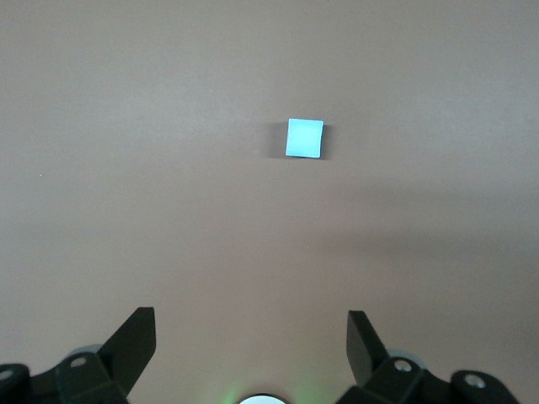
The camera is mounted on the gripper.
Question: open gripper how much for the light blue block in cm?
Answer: about 5.6 cm

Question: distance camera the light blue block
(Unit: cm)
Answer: about 54.9 cm

